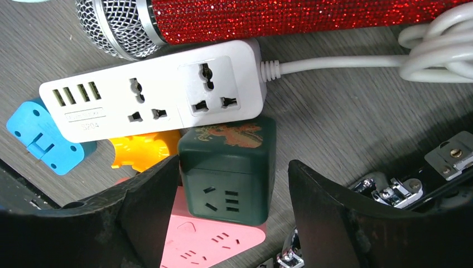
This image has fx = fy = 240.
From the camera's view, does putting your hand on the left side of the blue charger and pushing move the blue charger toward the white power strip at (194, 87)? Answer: yes
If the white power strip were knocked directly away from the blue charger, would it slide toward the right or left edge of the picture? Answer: right
